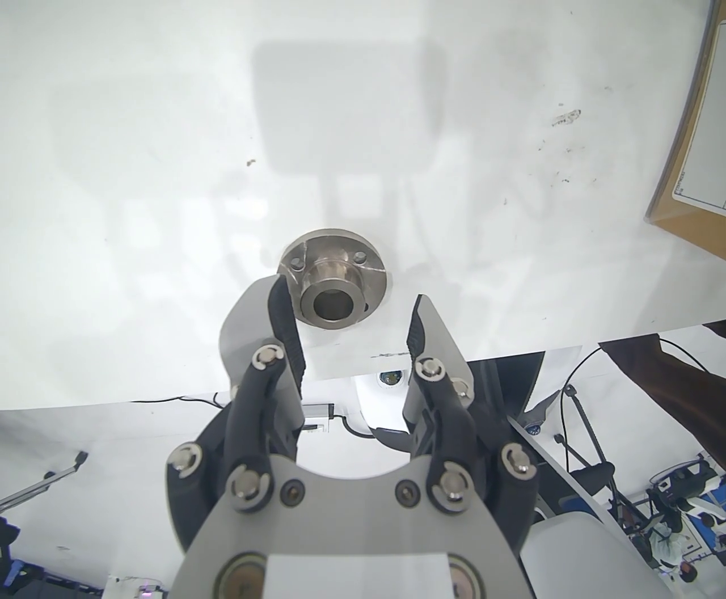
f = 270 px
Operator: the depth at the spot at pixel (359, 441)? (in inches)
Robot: Somewhere near 54.2 inches.
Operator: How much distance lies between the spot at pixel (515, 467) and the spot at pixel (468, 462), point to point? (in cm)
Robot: It comes to 1.3 centimetres.
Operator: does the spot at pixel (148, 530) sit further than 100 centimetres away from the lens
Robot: yes
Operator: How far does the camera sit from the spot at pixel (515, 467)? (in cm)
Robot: That's 6.7 centimetres.
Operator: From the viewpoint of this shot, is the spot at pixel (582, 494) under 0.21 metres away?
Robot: no
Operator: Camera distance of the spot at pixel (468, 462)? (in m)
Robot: Its depth is about 0.066 metres.
